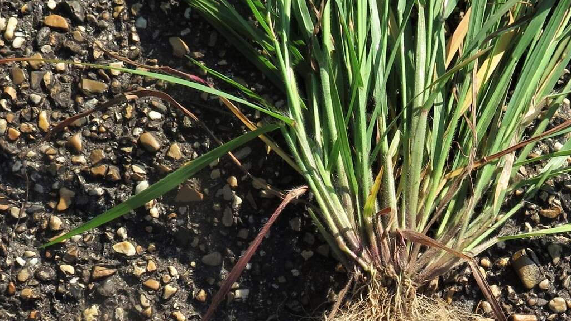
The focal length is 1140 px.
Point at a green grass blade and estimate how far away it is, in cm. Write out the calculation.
Pixel: (163, 185)
Edge pixels: (44, 247), (278, 123)
Size in the image = sqrt((278 - 44)^2 + (247 - 123)^2) = 265 px
True size: about 10.4 cm
Distance = focal length * true size / size in the image = 1140 * 10.4 / 265 = 44.7 cm
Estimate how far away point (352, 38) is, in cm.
45.3
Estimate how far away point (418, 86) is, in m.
0.46
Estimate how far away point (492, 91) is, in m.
0.48
